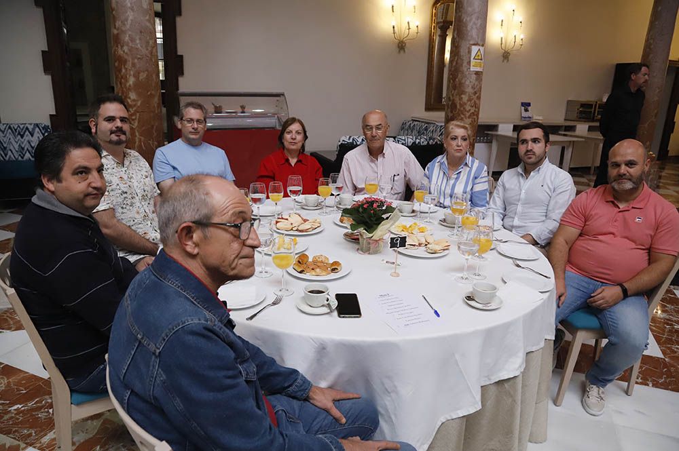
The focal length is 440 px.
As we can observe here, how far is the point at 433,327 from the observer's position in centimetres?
138

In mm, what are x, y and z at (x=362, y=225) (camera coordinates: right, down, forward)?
(98, 0, 1862)

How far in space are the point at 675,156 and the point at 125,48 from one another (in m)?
12.4

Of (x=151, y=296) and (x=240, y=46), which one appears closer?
(x=151, y=296)

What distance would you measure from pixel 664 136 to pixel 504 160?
18.2ft

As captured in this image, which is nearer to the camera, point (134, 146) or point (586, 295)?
point (586, 295)

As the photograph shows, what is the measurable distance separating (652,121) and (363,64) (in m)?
4.29

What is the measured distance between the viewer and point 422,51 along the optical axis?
7484mm

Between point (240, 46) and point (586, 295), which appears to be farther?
point (240, 46)

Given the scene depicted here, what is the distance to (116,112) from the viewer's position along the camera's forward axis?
7.93 feet

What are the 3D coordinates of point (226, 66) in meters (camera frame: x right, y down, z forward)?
(-1.61, -2.27, 6.32)

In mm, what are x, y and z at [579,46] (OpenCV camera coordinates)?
(4681, -3496, 8641)

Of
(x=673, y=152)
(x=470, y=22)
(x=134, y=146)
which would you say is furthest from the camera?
(x=673, y=152)

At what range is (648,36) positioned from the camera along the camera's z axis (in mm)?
6219

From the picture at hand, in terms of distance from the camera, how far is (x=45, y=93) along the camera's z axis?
18.2 feet

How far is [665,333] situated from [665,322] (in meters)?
0.19

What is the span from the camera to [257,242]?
44.7 inches

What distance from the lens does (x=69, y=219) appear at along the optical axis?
1.48 metres

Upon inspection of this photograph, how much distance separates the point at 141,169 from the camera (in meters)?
2.55

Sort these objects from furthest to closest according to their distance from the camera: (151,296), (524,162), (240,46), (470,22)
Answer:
(240,46) → (470,22) → (524,162) → (151,296)

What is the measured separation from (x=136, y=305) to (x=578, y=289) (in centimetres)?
213

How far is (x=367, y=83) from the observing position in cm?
729

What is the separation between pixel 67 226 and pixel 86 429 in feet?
3.68
